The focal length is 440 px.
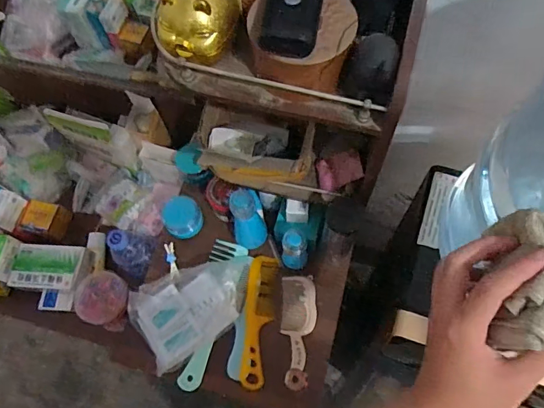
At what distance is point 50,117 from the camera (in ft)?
2.904

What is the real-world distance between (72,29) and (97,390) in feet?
3.607

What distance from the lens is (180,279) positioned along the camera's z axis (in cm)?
73.1

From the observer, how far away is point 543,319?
0.294 m

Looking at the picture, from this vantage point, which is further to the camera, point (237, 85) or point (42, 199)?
point (42, 199)

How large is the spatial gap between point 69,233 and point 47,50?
453 millimetres

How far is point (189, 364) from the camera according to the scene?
0.686 metres

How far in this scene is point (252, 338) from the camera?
2.286 ft

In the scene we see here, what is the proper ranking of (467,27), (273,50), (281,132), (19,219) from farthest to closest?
1. (19,219)
2. (281,132)
3. (467,27)
4. (273,50)

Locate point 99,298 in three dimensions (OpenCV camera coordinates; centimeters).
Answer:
(-29.5, 16.2, 76.3)

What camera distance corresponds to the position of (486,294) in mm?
314

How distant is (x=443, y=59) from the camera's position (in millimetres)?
563

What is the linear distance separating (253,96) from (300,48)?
0.300 ft

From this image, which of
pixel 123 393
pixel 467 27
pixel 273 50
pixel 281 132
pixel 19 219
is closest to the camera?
pixel 273 50

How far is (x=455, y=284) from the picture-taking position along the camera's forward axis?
337 mm

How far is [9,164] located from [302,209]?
678mm

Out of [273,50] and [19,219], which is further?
[19,219]

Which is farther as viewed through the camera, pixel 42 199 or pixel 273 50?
pixel 42 199

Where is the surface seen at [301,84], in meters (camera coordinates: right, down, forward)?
(0.030, -0.122, 0.437)

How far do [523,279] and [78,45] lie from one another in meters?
1.109

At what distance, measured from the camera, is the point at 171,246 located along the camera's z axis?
0.754 m

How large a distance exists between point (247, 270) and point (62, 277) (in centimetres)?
35.6

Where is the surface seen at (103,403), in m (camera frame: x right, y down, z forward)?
(-0.539, 0.638, 1.437)
